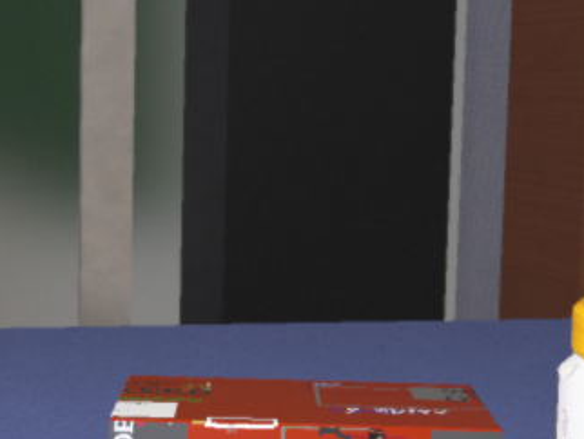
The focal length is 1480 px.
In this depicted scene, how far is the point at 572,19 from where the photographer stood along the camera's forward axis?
7.857 ft

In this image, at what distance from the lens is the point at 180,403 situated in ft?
1.701

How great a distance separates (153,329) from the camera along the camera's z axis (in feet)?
3.551

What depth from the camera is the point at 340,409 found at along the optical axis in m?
0.519

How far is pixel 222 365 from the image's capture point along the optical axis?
95.0 cm
